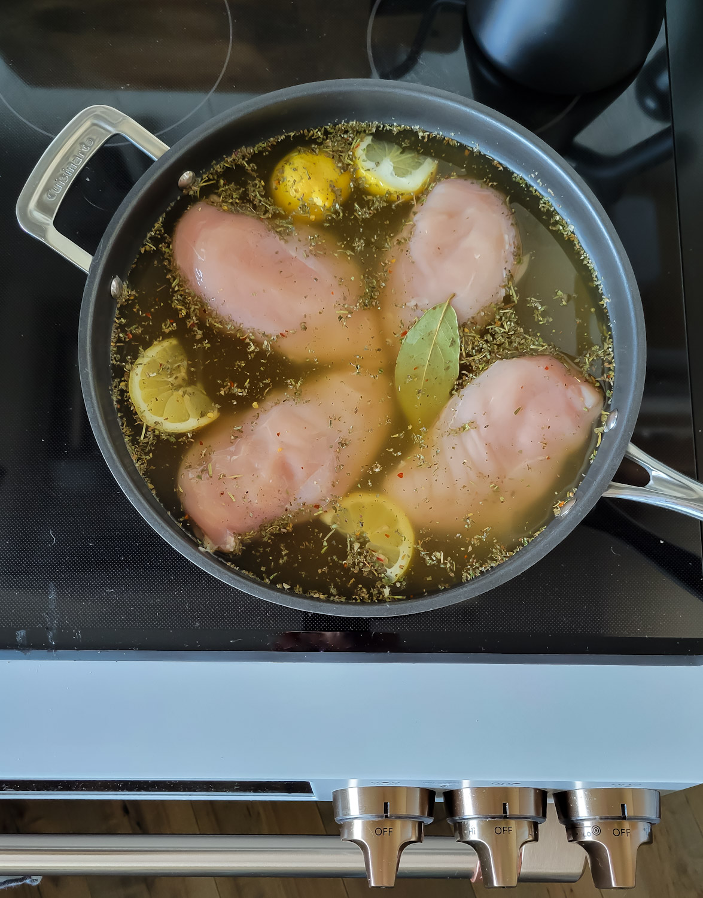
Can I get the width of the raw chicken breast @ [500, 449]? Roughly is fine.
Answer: 9 centimeters
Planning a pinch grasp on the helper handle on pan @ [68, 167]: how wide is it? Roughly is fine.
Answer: 8 centimeters
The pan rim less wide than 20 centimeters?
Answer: no
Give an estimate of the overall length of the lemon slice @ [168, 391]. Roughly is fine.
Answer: 5 centimeters
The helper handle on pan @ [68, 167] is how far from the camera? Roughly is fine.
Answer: 48 centimeters
